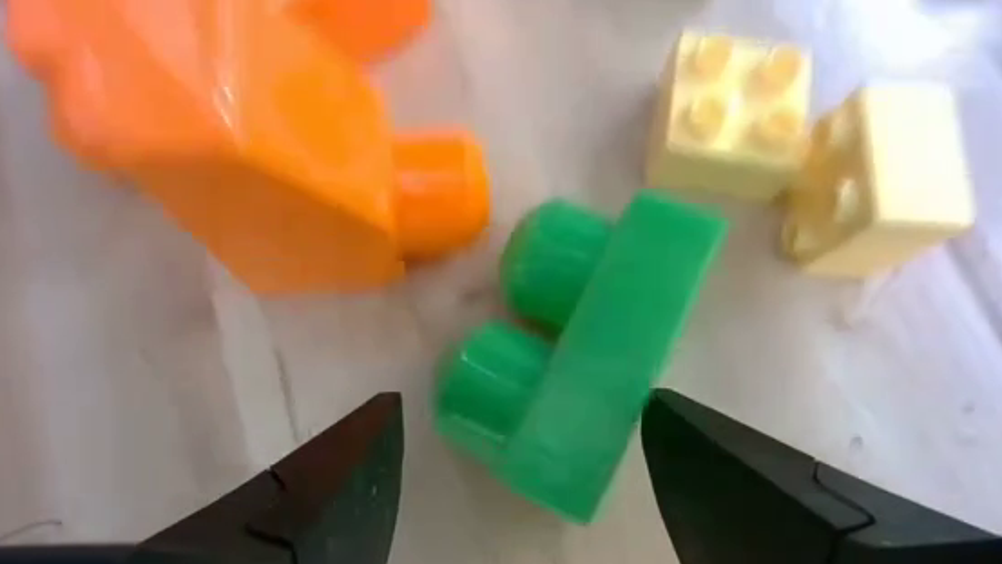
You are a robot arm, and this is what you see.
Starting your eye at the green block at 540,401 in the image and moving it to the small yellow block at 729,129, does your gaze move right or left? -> Right
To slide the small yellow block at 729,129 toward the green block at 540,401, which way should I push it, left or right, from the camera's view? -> Left
